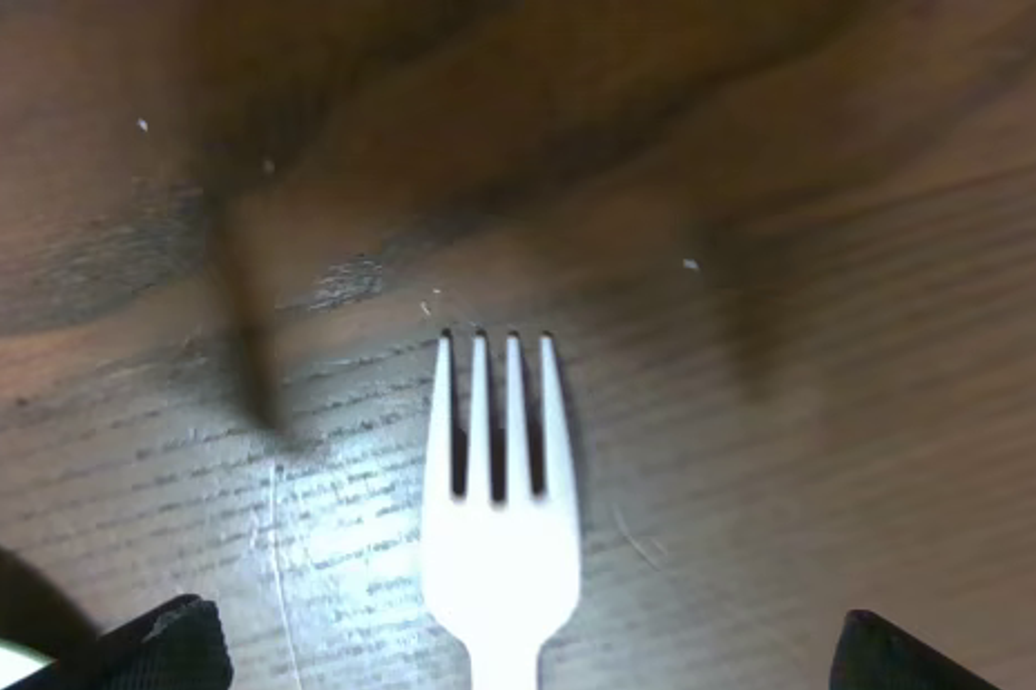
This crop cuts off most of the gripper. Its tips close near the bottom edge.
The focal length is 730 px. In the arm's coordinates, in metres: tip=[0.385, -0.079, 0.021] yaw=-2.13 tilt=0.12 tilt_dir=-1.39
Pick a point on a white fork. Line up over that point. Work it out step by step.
White fork: pixel (496, 545)
Spot straight below the gripper: (505, 567)
Offset right in the image ~ -0.002 m
Offset up in the image ~ 0.003 m
Image right, in the arm's axes = (cos(yaw), sin(yaw)) = (cos(-2.13), sin(-2.13)) = (-0.531, -0.848)
Image up, in the arm's axes = (-sin(yaw), cos(yaw)) = (0.848, -0.531)
Move = offset right * image right + offset up * image up = -0.002 * (-0.531, -0.848) + 0.003 * (0.848, -0.531) = (0.004, 0.000) m
Goal = tip + move = (0.385, -0.079) + (0.004, 0.000) = (0.389, -0.079) m
Distance to move = sqrt(0.004**2 + 0.000**2) = 0.004 m
Already lined up (within 0.02 m)? 0.004 < 0.02, so yes
